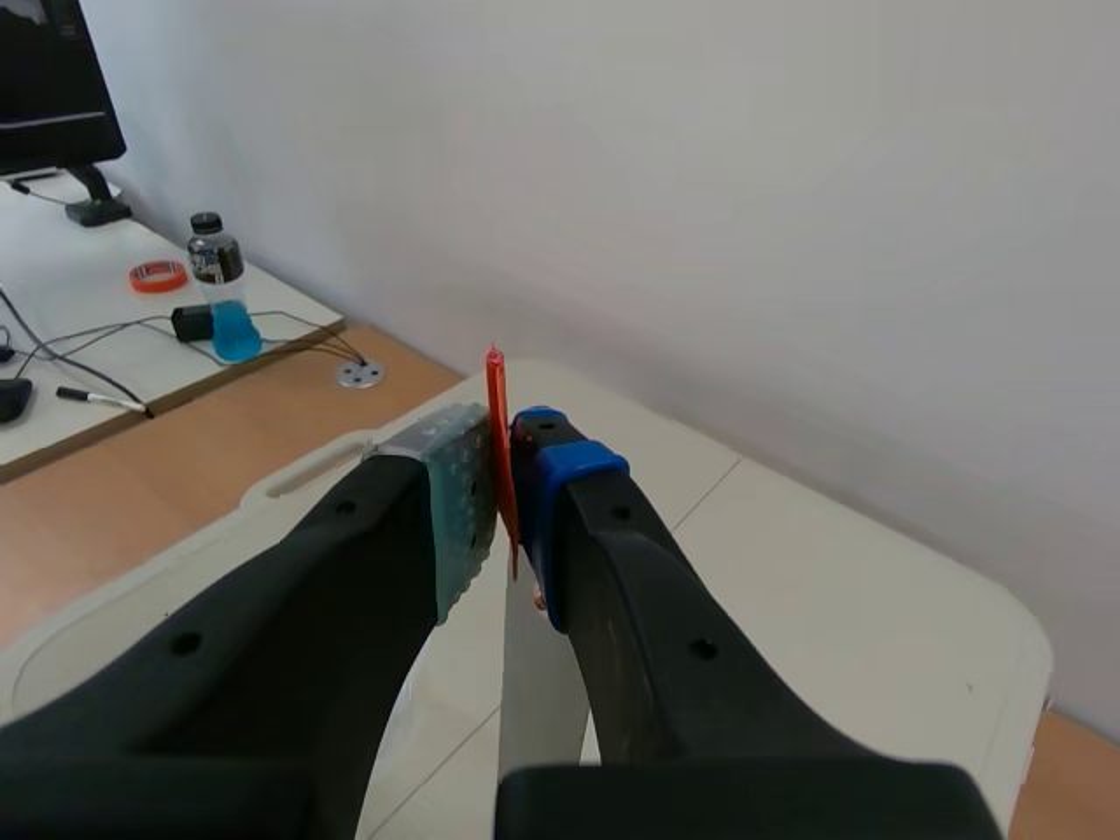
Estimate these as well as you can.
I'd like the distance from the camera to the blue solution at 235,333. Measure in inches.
Roughly 41.7 in.

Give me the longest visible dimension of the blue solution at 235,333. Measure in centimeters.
Roughly 9.2 cm.

